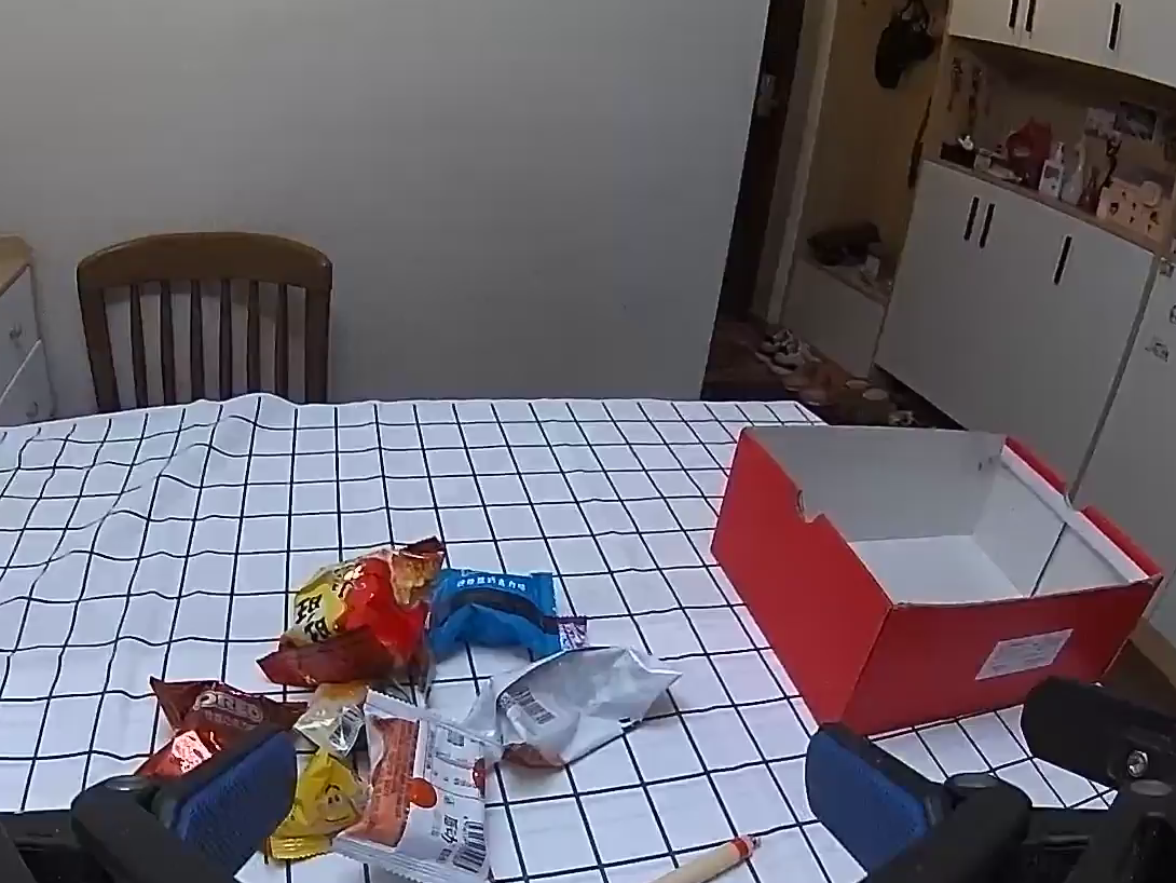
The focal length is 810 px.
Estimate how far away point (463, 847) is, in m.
0.340
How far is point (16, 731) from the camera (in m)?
0.374
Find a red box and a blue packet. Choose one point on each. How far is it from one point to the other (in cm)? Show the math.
Red box: at (917, 575), depth: about 60.3 cm
Blue packet: at (492, 610), depth: about 47.6 cm
Difference in the image plane: about 32.8 cm
Depth difference = 60.3 - 47.6 = 12.7 cm
Straight-line distance = sqrt(difference in the image plane^2 + depth difference^2) = sqrt(32.8^2 + 12.7^2) = 35.2 cm
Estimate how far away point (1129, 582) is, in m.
0.479
